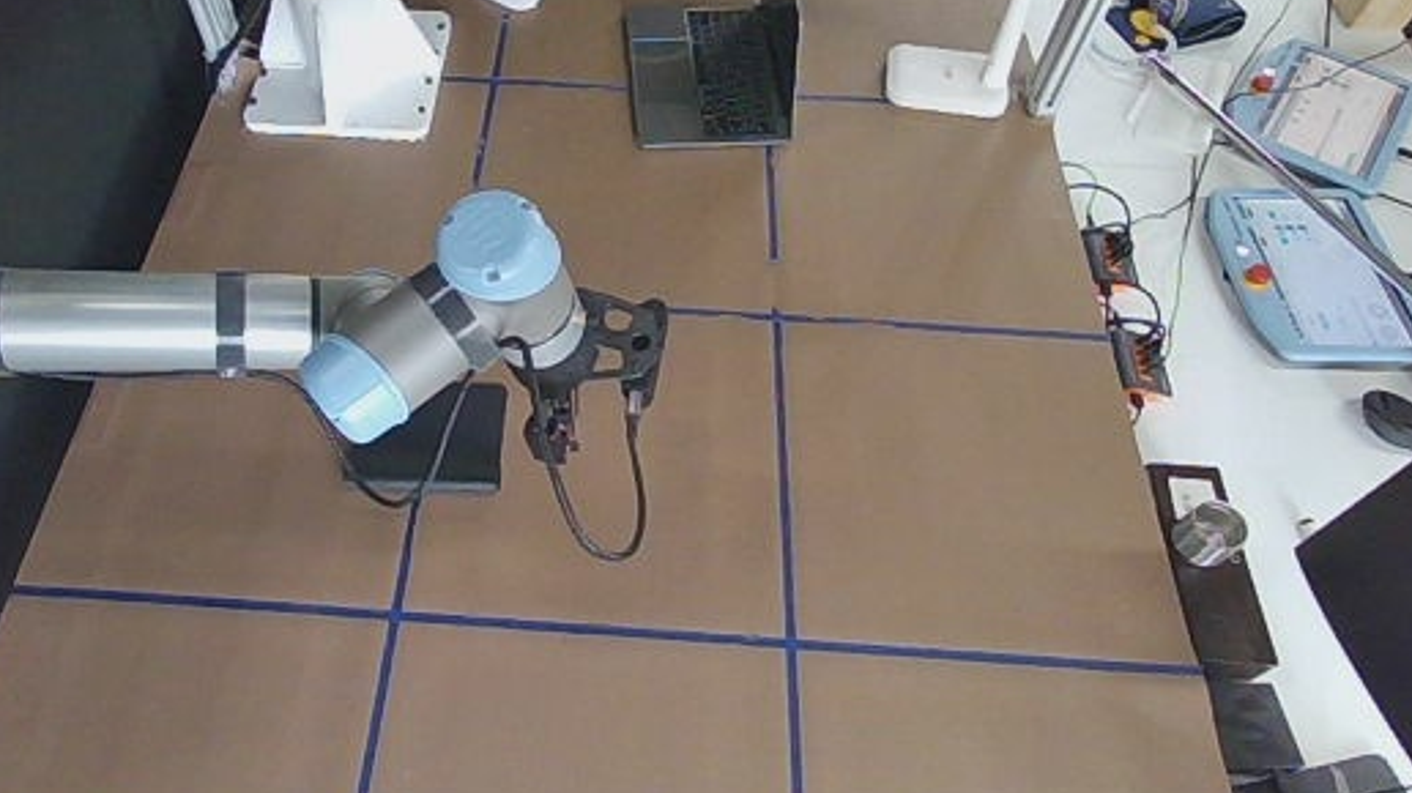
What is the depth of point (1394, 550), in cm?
89.0
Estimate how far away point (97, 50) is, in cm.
129.6
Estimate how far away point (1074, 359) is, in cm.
120.3
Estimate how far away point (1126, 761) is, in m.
0.945
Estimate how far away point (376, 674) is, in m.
0.991
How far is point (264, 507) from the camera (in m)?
1.093
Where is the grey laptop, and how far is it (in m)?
(729, 72), 1.495 m
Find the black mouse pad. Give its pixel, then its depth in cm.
(472, 452), 112.7 cm
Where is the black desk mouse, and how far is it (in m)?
(1394, 419), 1.249 m
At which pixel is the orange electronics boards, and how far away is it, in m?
(1139, 348), 1.289 m
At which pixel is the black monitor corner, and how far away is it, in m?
(1388, 570), 0.899 m
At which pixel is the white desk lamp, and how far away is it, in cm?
(918, 80), 145.4 cm
